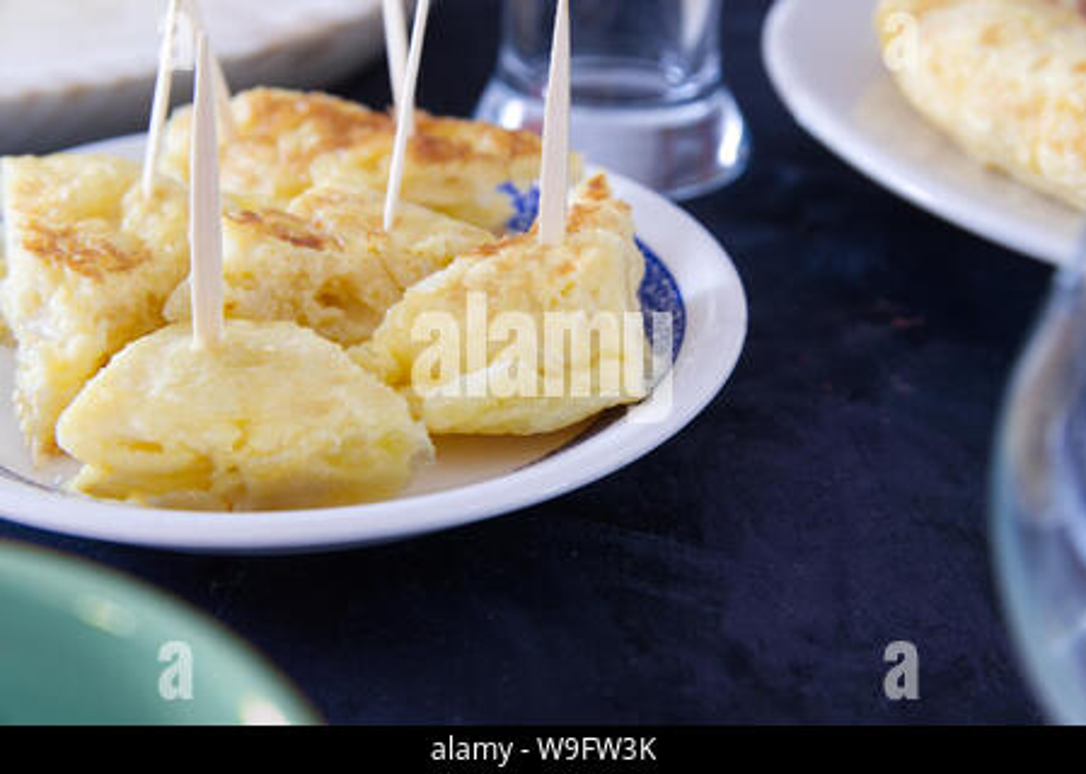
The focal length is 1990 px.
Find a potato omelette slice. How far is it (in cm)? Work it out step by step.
Position in the image: (243, 426)
Opposite edges: (64, 422), (426, 436)
Size in pixels = sqrt((426 - 64)^2 + (436 - 422)^2) = 362 px
Actual size ≈ 5.7 cm
Distance from the camera = focal length * actual size / size in pixels = 1990 * 5.7 / 362 = 31.3 cm
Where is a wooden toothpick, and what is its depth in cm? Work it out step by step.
Position in the image: (206, 206)
Opposite edges: (201, 32), (206, 347)
Size in pixels = sqrt((206 - 201)^2 + (347 - 32)^2) = 315 px
Actual size ≈ 5.0 cm
Distance from the camera = focal length * actual size / size in pixels = 1990 * 5.0 / 315 = 31.6 cm
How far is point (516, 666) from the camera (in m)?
0.310
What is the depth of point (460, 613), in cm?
32.0
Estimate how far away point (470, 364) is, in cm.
33.2
